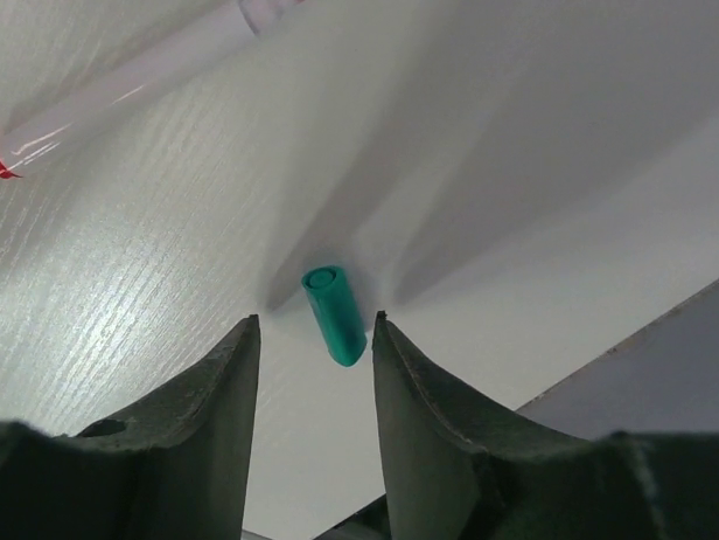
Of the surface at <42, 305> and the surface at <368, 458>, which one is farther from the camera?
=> the surface at <368, 458>
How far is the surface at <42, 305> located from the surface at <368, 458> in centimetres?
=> 13.5 cm
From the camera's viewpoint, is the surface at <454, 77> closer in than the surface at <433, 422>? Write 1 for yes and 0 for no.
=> 0
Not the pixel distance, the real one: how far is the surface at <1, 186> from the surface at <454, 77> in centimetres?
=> 11.7 cm
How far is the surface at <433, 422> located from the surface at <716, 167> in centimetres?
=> 11.1 cm
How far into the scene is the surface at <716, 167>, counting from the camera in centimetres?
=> 13.6 cm
